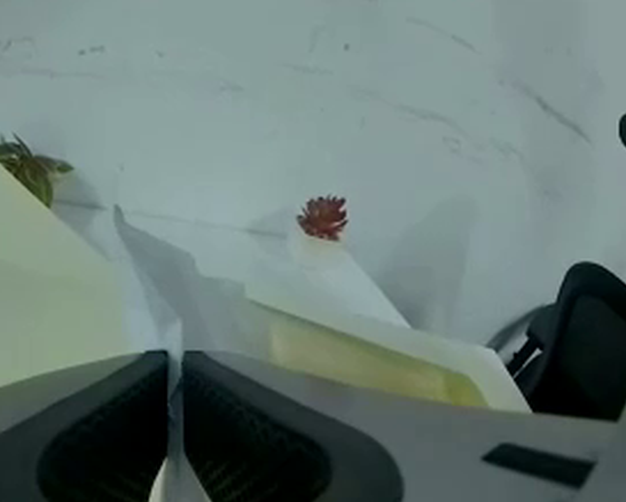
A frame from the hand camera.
how far apart the point at x=377, y=223 and the point at x=150, y=175
Measure in mm.
Answer:
332
What's the depth of the point at x=21, y=161 in this frame? Measure in mm.
Answer:
218
Can you tell how far the point at x=150, y=175 is from the camera? Measure in mm.
Answer:
338
Do you think the point at x=177, y=207 or the point at x=214, y=83 is closer to the camera?
Answer:
point at x=214, y=83
Is it the point at x=85, y=24 or the point at x=377, y=223 that's closer to the camera?
Answer:
point at x=85, y=24
Guess how far the point at x=251, y=202 is from the lens. Measure in mm.
Answer:
417
Say how far the point at x=85, y=24 is from the point at x=177, y=207. Measure in mm.
Answer:
225
